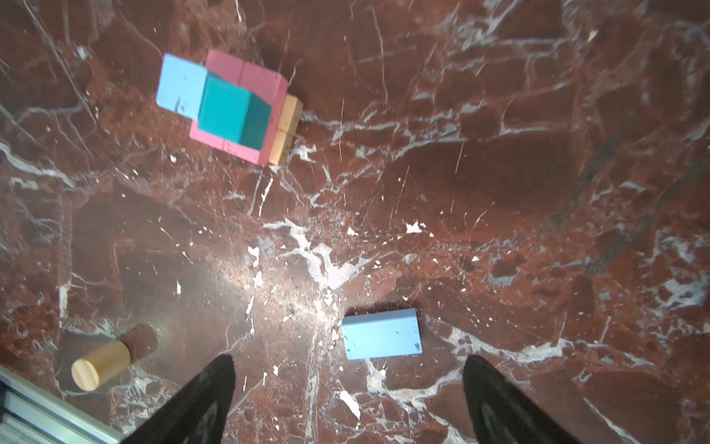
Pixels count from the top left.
In normalised coordinates running from -1 at the right edge to +1 at the left edge, is the tan cylinder near 104,363's horizontal coordinate negative or positive?
Answer: positive
Seen from behind a backlit sign showing this photo, does the teal cube near 235,114 appear to the right or left of the longer light blue block near 381,335?
Answer: right
Suppose scene points in front of the lens get negative z values. Which object's z is the minimum of the two, the teal cube near 235,114 or the tan cylinder near 104,363?
Answer: the tan cylinder
If the tan cylinder near 104,363 swapped spots with whatever lies at the centre of the frame, would the centre item head right or left?
Answer: left
A hand sweeping in sideways from the left side of the frame would come level with which one first, the longer light blue block near 381,335 or the teal cube near 235,114?
Answer: the teal cube
If pixel size alone were used to judge real size, would that method underestimate or overestimate the teal cube near 235,114 relative to the tan cylinder near 104,363?
Answer: overestimate
